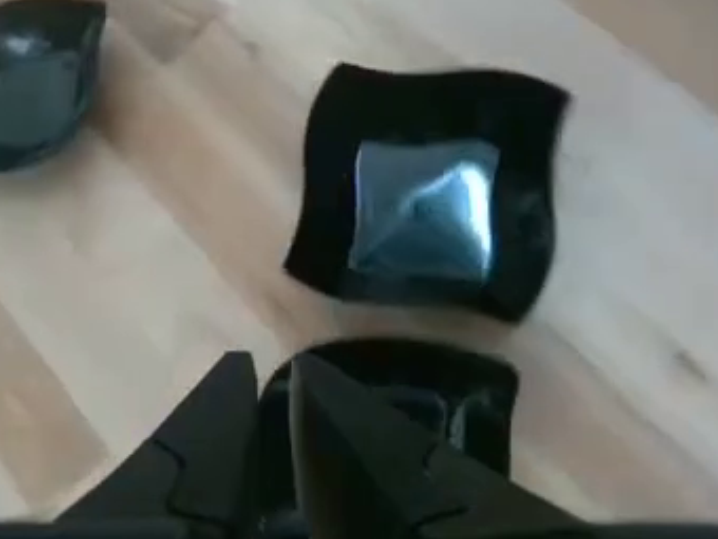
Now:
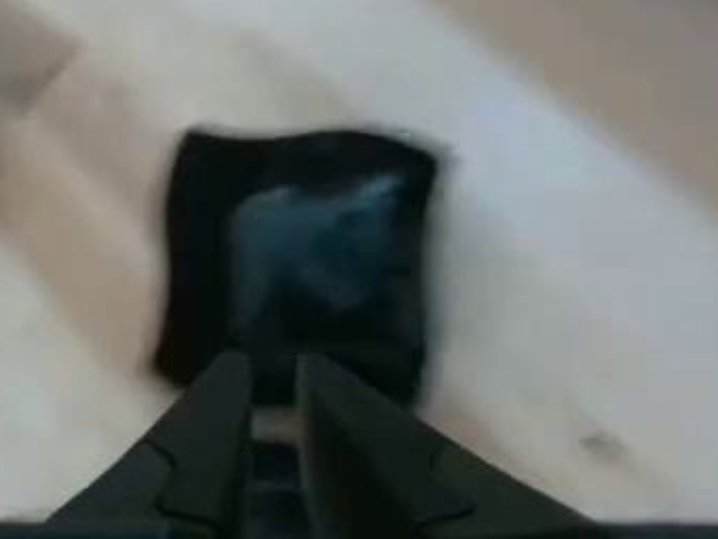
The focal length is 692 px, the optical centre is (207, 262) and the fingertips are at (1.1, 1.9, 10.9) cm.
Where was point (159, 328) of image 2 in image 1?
[289, 243]
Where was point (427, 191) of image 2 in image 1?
[554, 125]
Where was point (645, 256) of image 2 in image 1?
out of view
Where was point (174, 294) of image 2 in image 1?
[304, 214]
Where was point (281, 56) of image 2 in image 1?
[411, 21]
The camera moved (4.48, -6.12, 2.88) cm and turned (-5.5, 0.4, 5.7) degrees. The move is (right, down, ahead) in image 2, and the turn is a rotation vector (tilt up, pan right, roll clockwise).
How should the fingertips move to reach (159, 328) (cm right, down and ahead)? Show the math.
Match in image 1: (289, 243)
Lens distortion: small
Without the rotation = (289, 243) rotated by (5.5, -0.4, -5.7) degrees = (279, 168)
Disparity in y = 168 − 328 = -160 px
Pixels from centre = 168 − 262 = -94 px
Depth = (focal length × move down − pixels from centre × move ahead) ÷ disparity = (692 × (-6.12) − (-94) × 2.88) ÷ (-160) = (-4235.04 − (-270.72)) ÷ (-160) = -3964.32 ÷ (-160) = 24.8 cm
Right of the camera = (x − centre x) × depth ÷ focal length = (159 − 207) × 24.8 ÷ 692 = -1.7 cm
Down from the camera = (y − centre y) × depth ÷ focal length = (328 − 262) × 24.8 ÷ 692 = 2.4 cm
From the fingertips = (right, down, depth) − fingertips = (-1.7, 2.4, 24.8) − (1.1, 1.9, 10.9) = (-2.8, 0.5, 13.9) cm
Between the fingers? no
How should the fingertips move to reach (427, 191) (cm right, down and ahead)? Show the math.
Match in image 1: (554, 125)
Lens distortion: small
Without the rotation = (554, 125) rotated by (5.5, -0.4, -5.7) degrees = (538, 20)
Disparity in y = 20 − 191 = -171 px
Pixels from centre = 20 − 262 = -242 px
Depth = (focal length × move down − pixels from centre × move ahead) ÷ disparity = (692 × (-6.12) − (-242) × 2.88) ÷ (-171) = (-4235.04 − (-696.96)) ÷ (-171) = -3538.08 ÷ (-171) = 20.7 cm
Right of the camera = (x − centre x) × depth ÷ focal length = (427 − 207) × 20.7 ÷ 692 = 6.6 cm
Down from the camera = (y − centre y) × depth ÷ focal length = (191 − 262) × 20.7 ÷ 692 = -2.1 cm
From the fingertips = (right, down, depth) − fingertips = (6.6, -2.1, 20.7) − (1.1, 1.9, 10.9) = (5.5, -4.0, 9.8) cm
Between the fingers? no
